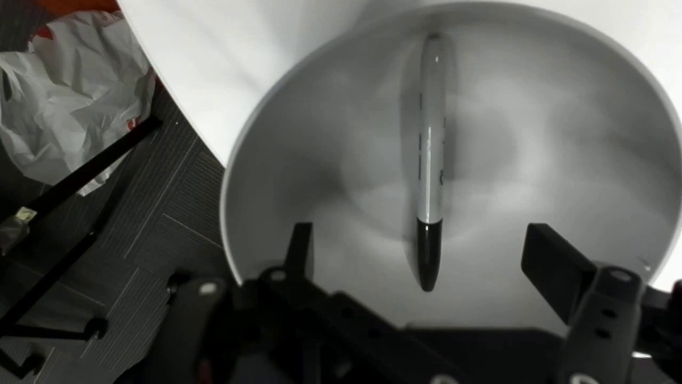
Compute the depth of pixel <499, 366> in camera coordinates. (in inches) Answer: I'd estimate 3.3 in.
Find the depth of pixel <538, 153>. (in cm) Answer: Pixel <538, 153> sits about 19.5 cm away.
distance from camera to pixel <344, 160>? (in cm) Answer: That's 20.4 cm.
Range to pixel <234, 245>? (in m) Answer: About 0.150 m from the camera.
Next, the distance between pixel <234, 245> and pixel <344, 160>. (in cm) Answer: Close to 7.8 cm.
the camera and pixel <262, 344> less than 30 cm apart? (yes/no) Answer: yes
